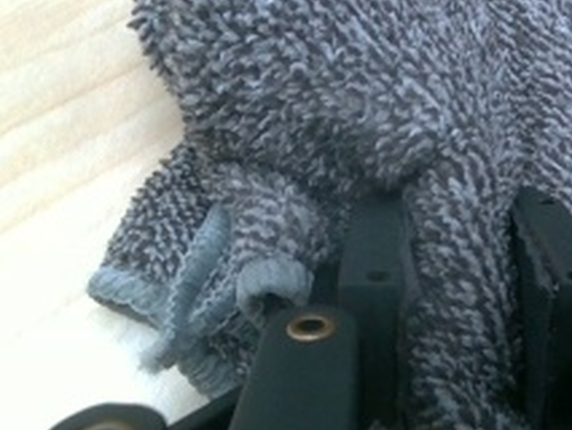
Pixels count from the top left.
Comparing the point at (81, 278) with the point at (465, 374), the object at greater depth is the point at (81, 278).
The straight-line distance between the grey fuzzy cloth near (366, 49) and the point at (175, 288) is five centimetres.
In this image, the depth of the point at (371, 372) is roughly seven centimetres.
